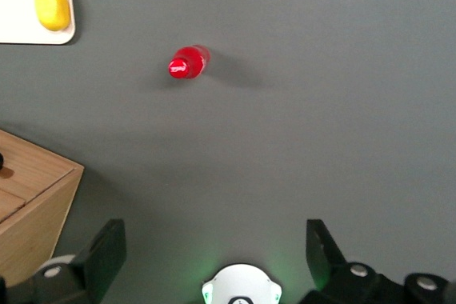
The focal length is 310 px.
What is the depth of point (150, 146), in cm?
66.3
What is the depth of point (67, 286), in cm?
8.8
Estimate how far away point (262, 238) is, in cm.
71.9
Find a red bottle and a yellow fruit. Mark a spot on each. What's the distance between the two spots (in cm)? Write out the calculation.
Red bottle: pixel (190, 61), depth ≈ 45.1 cm
Yellow fruit: pixel (50, 2), depth ≈ 54.7 cm
Offset across the image ≈ 29.1 cm
Depth offset = 54.7 - 45.1 = 9.6 cm
Total distance = sqrt(offset across the image^2 + depth offset^2) = sqrt(29.1^2 + 9.6^2) = 30.6 cm
